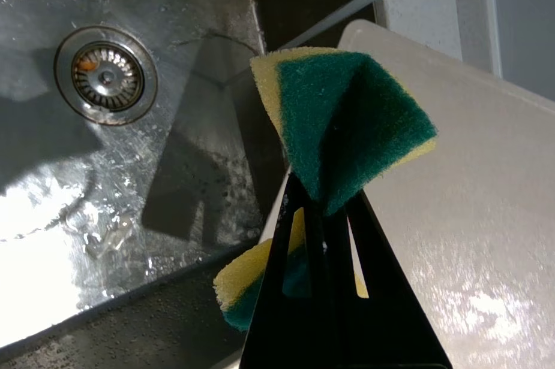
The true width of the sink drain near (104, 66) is 11.6 cm.
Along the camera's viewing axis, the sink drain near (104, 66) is 47.8 cm out.
